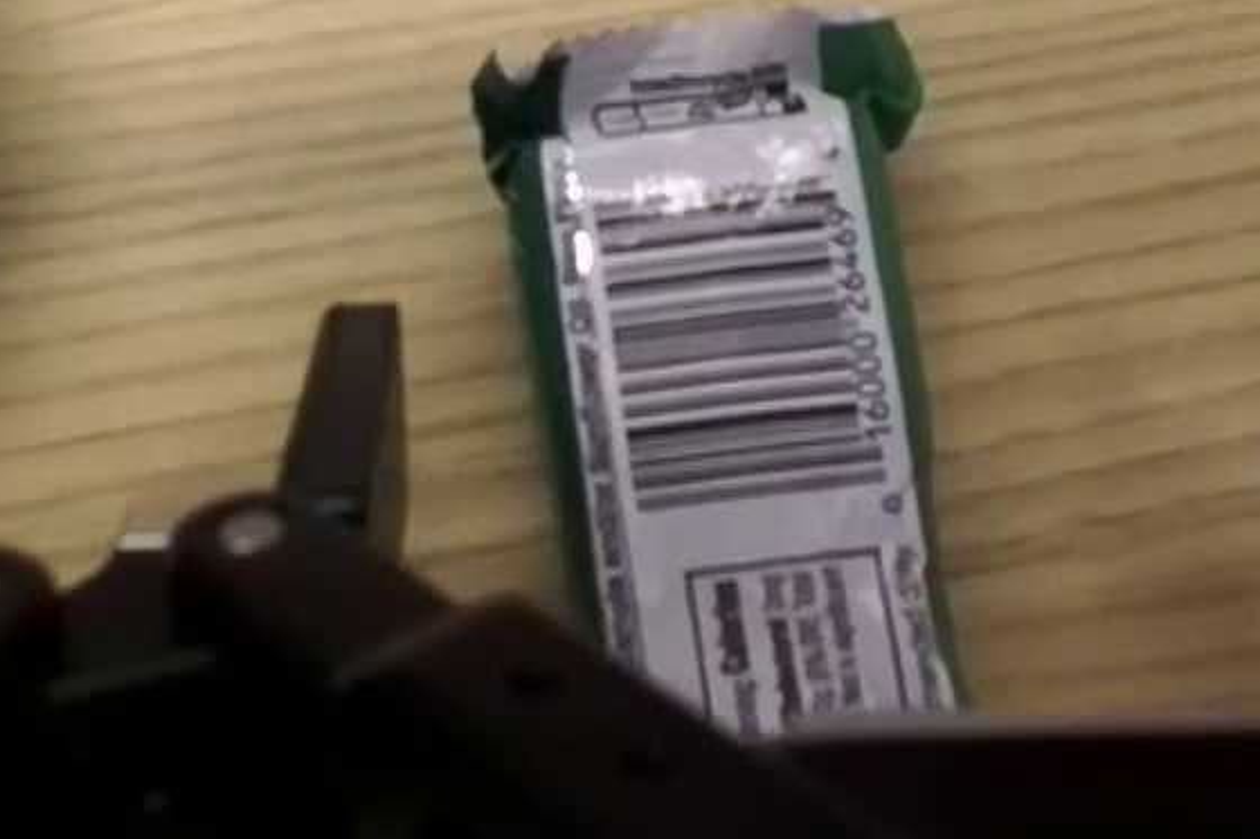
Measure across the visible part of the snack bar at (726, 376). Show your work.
Real size ≈ 3.9 cm
Opposite edges: (539, 399), (916, 353)
Size in pixels = √((916 - 539)² + (399 - 353)²) = 380 px
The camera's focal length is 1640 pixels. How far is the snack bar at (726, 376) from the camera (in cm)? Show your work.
Depth = focal length × real size / size in pixels = 1640 × 3.9 / 380 = 16.8 cm
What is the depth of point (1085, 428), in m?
0.19
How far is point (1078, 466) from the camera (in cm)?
18.5
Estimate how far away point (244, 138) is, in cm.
19.6
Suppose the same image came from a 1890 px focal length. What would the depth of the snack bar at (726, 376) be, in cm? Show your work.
Depth = focal length × real size / size in pixels = 1890 × 3.9 / 380 = 19.4 cm
